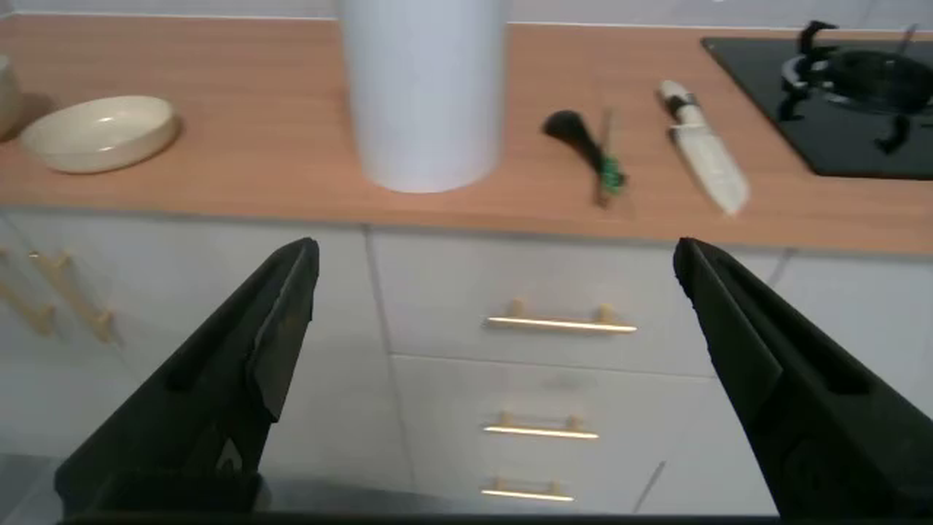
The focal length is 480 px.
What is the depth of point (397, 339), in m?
0.533
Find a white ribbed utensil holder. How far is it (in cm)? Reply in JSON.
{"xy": [423, 88], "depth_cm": 34.9}
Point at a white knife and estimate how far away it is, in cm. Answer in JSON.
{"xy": [704, 146], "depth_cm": 45.6}
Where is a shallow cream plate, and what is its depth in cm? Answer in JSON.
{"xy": [96, 131], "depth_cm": 49.3}
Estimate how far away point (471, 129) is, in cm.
38.8
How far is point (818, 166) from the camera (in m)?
0.444
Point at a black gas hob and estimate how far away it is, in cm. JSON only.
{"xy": [837, 73], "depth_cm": 57.6}
